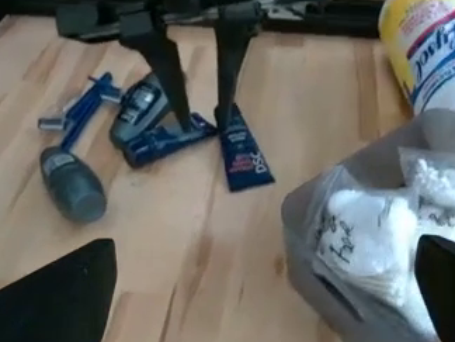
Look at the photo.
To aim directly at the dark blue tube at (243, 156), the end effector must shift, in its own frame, down.
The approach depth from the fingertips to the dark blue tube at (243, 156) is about 0.346 metres.
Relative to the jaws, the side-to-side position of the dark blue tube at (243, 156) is 0.001 metres to the left.
